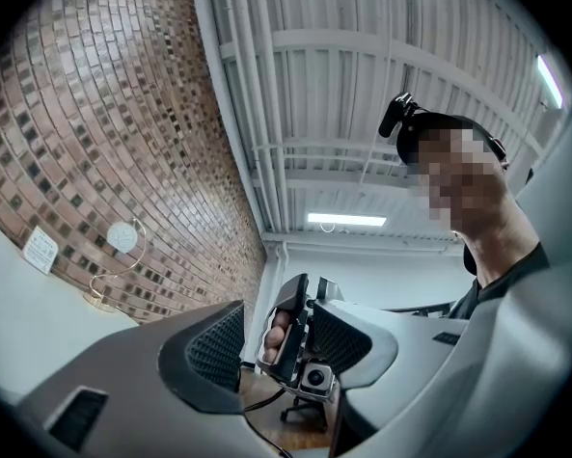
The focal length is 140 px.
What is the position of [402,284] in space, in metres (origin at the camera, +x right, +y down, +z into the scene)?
(2.560, 1.224, 2.629)

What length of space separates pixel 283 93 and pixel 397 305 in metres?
4.044

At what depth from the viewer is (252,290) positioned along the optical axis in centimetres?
257.9

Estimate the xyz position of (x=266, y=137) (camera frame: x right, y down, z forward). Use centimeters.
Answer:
(-18.9, -93.4, 133.3)

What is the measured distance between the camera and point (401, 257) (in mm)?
2923

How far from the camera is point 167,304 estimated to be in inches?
29.03

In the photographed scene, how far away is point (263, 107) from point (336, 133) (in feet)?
2.943

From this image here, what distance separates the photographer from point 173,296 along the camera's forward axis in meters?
0.795

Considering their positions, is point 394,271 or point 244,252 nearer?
point 244,252

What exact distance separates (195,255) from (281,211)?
1.559m

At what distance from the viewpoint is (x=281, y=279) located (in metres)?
2.976

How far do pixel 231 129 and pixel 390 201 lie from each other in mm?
2511

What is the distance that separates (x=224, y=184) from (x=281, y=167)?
69.4 centimetres

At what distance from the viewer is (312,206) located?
2.622 metres

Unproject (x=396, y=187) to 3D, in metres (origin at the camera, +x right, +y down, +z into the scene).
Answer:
(1.561, -0.577, 1.747)

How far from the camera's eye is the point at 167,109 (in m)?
0.545

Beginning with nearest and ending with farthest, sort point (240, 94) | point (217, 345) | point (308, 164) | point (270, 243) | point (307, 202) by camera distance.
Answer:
point (217, 345) → point (240, 94) → point (308, 164) → point (307, 202) → point (270, 243)

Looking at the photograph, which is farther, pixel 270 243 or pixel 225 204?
pixel 270 243

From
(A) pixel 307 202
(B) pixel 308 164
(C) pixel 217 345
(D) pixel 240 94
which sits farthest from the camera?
(A) pixel 307 202

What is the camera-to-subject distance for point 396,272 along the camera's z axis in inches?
109.57

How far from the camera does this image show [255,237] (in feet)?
8.038

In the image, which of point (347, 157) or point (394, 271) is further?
point (394, 271)

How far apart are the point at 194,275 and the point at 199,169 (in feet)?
2.740
